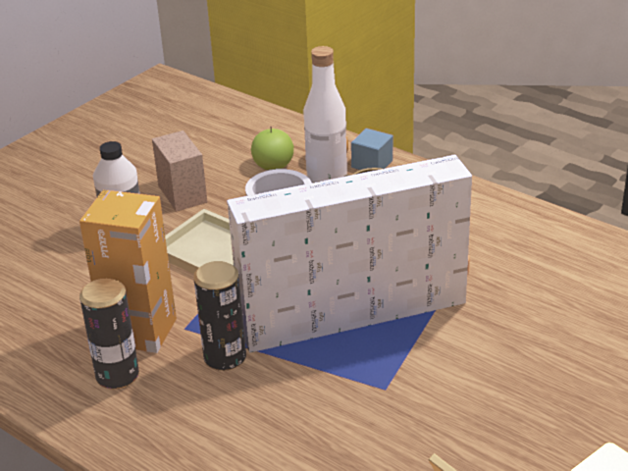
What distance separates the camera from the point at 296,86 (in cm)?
275.2

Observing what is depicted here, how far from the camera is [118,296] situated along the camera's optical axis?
51.68 inches

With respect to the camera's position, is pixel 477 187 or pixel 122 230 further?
pixel 477 187

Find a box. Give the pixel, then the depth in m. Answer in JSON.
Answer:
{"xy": [132, 260], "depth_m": 1.352}

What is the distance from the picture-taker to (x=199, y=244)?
1.613m

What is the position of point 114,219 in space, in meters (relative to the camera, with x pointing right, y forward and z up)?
(-0.233, 1.338, 0.019)

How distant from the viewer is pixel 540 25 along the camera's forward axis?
149.80 inches

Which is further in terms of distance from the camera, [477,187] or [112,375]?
[477,187]

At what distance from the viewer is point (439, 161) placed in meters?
1.403

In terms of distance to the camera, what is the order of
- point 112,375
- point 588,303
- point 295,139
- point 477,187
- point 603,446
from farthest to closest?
point 295,139
point 477,187
point 588,303
point 112,375
point 603,446

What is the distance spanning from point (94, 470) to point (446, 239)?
0.503 meters

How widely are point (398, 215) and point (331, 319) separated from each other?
0.163m

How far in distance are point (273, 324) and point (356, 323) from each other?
11.2 centimetres

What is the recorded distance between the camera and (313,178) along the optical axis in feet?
5.513

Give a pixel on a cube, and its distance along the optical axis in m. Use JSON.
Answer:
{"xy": [372, 150], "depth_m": 1.729}

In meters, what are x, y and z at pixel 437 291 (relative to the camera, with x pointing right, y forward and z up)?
(0.157, 1.462, -0.072)

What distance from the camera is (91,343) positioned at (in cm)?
134.4

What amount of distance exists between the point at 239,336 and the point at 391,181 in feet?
0.854

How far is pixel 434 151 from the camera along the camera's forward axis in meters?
3.605
